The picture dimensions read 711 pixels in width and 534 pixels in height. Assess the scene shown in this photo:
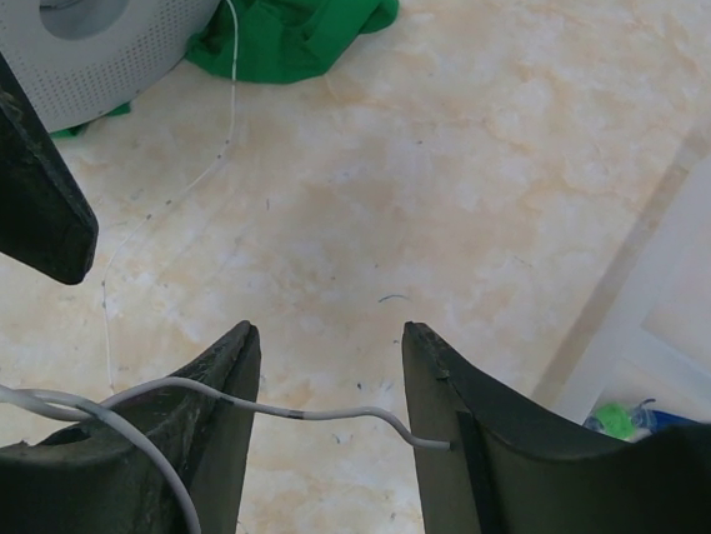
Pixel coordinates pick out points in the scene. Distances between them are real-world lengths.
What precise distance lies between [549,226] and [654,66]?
0.143m

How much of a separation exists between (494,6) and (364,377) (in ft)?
0.917

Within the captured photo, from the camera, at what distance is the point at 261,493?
322mm

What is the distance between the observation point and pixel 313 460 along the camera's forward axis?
1.067ft

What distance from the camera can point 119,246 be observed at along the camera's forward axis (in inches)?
14.10

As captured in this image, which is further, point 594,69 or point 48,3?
point 594,69

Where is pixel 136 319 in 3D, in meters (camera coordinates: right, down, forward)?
(-0.142, 0.034, 0.347)

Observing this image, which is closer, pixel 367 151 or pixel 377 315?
pixel 377 315

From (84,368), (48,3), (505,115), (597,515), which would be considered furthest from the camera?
(505,115)

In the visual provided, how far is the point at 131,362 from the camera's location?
0.341 m

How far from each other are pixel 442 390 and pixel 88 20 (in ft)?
1.047

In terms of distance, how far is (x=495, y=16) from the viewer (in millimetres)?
388

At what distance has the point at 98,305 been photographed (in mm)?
350

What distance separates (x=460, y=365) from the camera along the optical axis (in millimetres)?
109

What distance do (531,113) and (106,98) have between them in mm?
287

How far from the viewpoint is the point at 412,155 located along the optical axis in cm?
36.6

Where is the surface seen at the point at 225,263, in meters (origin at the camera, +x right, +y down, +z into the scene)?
(-0.085, -0.002, 0.354)

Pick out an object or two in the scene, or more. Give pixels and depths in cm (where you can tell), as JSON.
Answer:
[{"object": "hair-thin wire", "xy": [233, 89]}, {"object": "pale-grey spool", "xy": [93, 16], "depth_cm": 30.9}, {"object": "whitish cable", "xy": [318, 413]}, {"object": "green cloth", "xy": [299, 10], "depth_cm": 36.8}]
